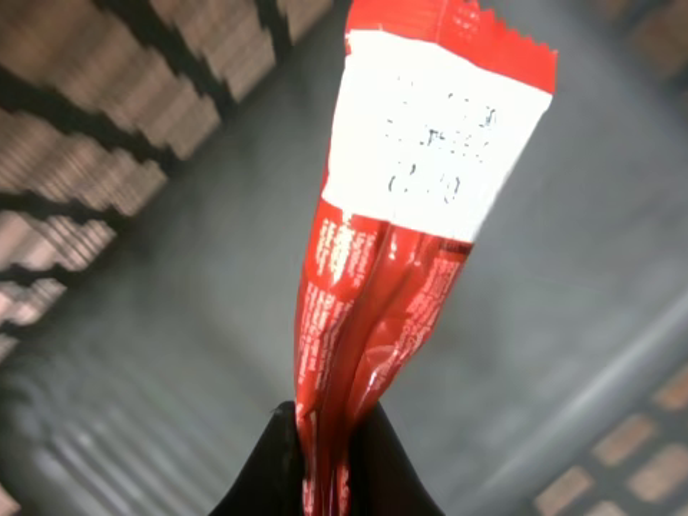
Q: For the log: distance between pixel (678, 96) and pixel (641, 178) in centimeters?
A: ~3.8cm
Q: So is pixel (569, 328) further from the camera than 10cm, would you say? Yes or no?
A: Yes
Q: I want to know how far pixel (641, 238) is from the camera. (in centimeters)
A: ~22.5cm
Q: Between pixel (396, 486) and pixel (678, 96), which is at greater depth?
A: Pixel (678, 96)
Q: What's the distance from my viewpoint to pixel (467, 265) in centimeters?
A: ~22.8cm
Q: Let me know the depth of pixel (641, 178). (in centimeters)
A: ~22.4cm
